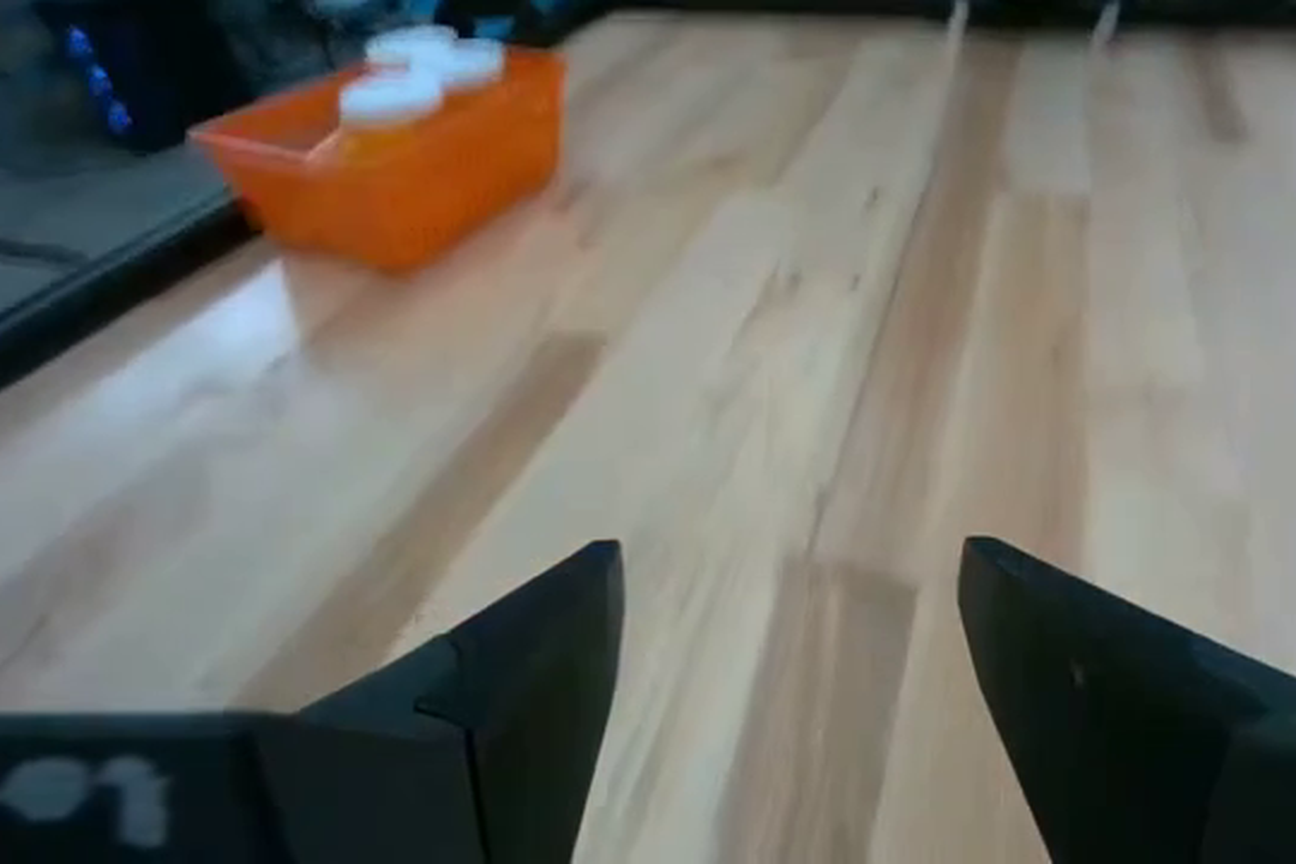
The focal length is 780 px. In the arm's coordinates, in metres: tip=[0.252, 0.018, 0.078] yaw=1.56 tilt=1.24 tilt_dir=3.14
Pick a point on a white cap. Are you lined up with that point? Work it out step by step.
White cap: pixel (394, 97)
Spot straight below the gripper: (784, 844)
Offset right in the image: about -0.155 m
Offset up in the image: about 0.280 m
Image right, in the arm's axes = (cos(yaw), sin(yaw)) = (cos(1.56), sin(1.56)) = (0.011, 1.000)
Image up, in the arm's axes = (-sin(yaw), cos(yaw)) = (-1.000, 0.011)
Move = offset right * image right + offset up * image up = -0.155 * (0.011, 1.000) + 0.280 * (-1.000, 0.011) = (-0.282, -0.152) m
Goal = tip + move = (0.252, 0.018) + (-0.282, -0.152) = (-0.030, -0.134) m
Distance to move = sqrt((-0.282)^2 + (-0.152)^2) = 0.320 m
Lined up (within 0.02 m)? 0.320 >= 0.02, so no
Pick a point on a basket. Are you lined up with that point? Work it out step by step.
Basket: pixel (378, 205)
Spot straight below the gripper: (784, 844)
Offset right in the image: about -0.160 m
Offset up in the image: about 0.244 m
Image right, in the arm's axes = (cos(yaw), sin(yaw)) = (cos(1.56), sin(1.56)) = (0.011, 1.000)
Image up, in the arm's axes = (-sin(yaw), cos(yaw)) = (-1.000, 0.011)
Move = offset right * image right + offset up * image up = -0.160 * (0.011, 1.000) + 0.244 * (-1.000, 0.011) = (-0.246, -0.157) m
Goal = tip + move = (0.252, 0.018) + (-0.246, -0.157) = (0.006, -0.139) m
Distance to move = sqrt((-0.246)^2 + (-0.157)^2) = 0.292 m
Lined up (within 0.02 m)? 0.292 >= 0.02, so no
